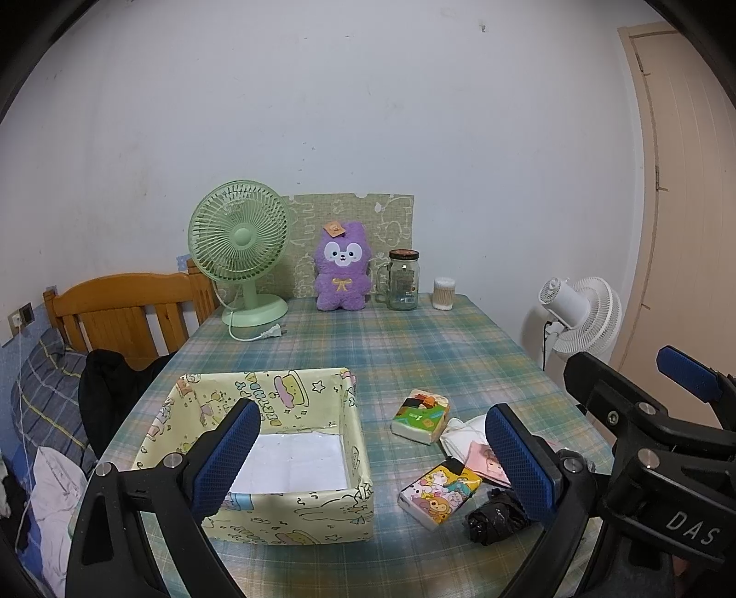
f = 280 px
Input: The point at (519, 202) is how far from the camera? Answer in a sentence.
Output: The image puts the point at (519, 202) at a depth of 0.712 metres.
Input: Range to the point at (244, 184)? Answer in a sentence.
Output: The z-distance from the camera to the point at (244, 184) is 0.457 metres.
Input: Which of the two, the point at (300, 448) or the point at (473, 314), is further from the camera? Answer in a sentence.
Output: Of the two, the point at (300, 448) and the point at (473, 314), the farther is the point at (473, 314).
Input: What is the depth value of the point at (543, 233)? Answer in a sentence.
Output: Measured from the camera, the point at (543, 233) is 0.759 metres away.
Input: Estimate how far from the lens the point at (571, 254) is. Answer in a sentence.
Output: From the viewpoint of this photo, the point at (571, 254) is 0.796 metres away.
